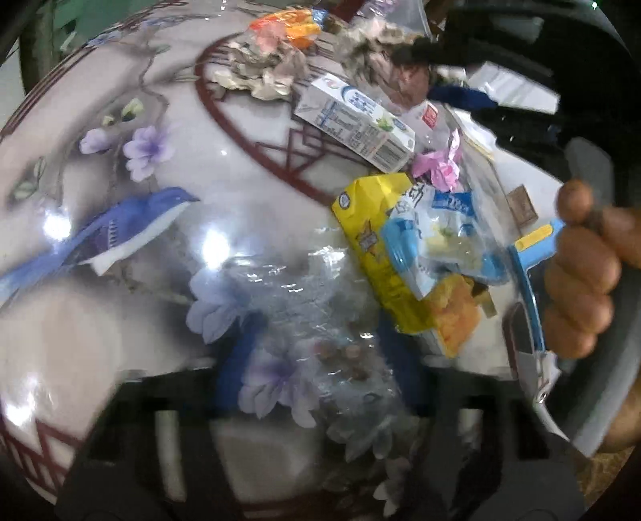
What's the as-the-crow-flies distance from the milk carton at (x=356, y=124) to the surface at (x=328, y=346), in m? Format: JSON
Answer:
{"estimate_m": 0.178}
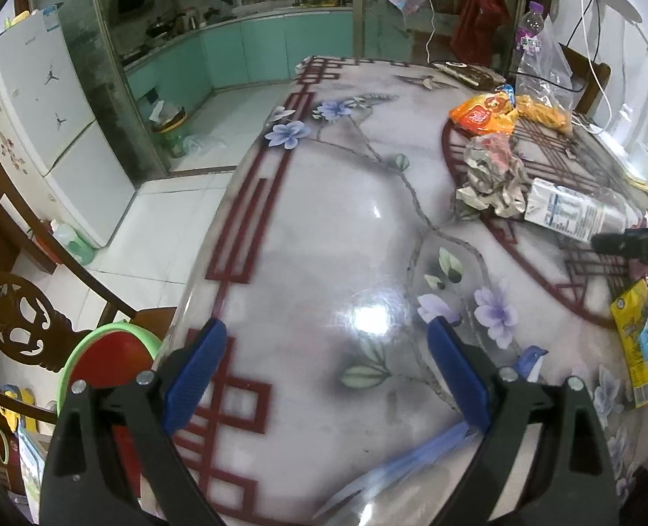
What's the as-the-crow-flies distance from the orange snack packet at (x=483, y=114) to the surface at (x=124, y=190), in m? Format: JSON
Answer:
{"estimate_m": 1.848}
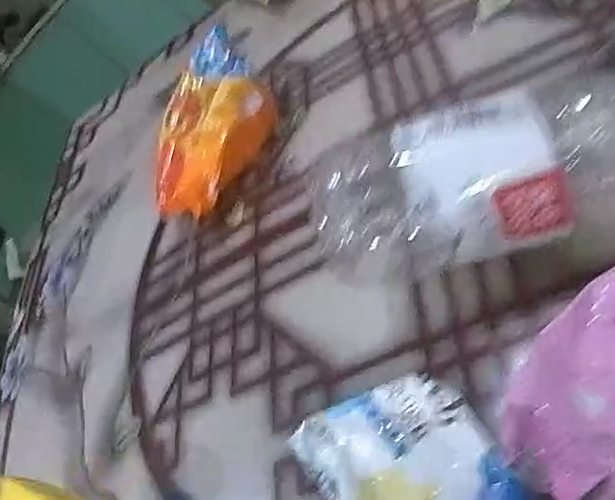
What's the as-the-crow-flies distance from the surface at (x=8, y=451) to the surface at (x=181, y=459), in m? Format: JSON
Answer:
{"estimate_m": 0.246}
